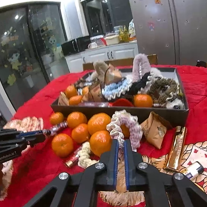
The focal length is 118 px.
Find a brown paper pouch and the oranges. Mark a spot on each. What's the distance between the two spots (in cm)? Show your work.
Brown paper pouch: pixel (154, 130), depth ≈ 16.3 cm
Oranges: pixel (100, 142), depth ≈ 15.0 cm
Difference across the image ≈ 7.6 cm
Depth difference = 16.3 − 15.0 = 1.3 cm
Straight-line distance = √(difference across the image² + depth difference²) = √(7.6² + 1.3²) = 7.7 cm
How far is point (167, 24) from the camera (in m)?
0.82
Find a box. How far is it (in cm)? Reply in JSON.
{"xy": [172, 114], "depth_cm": 17.4}
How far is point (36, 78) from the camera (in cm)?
143.1
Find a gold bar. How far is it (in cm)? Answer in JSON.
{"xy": [176, 148], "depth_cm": 15.0}
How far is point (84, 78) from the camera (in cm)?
39.9
